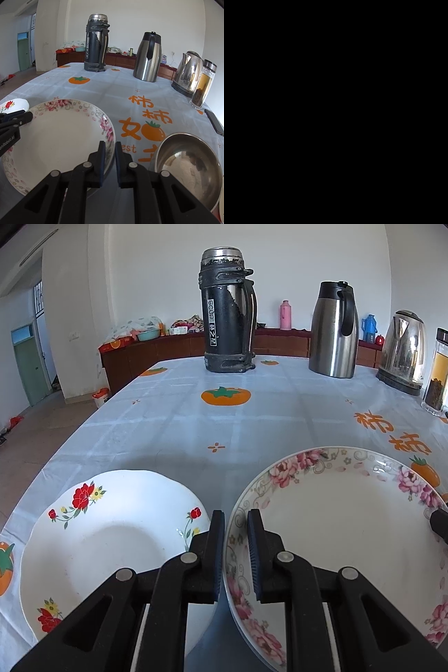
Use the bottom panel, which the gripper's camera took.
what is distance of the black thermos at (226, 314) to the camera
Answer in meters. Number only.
0.416

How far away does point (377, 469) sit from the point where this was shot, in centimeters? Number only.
14.3

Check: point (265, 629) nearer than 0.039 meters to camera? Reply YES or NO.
NO.

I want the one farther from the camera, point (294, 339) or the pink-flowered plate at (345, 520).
point (294, 339)

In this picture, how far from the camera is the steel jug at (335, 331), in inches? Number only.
15.8

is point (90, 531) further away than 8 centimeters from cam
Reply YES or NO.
YES.

